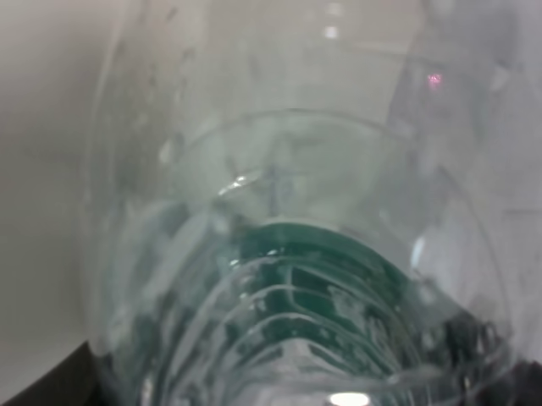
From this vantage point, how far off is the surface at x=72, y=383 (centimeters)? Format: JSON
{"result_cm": 8.8}
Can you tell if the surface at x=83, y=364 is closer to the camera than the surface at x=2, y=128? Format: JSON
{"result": true}
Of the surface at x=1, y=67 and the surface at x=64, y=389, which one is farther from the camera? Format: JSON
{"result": "surface at x=1, y=67"}
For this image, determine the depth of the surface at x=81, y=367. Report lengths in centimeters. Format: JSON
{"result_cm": 9.3}
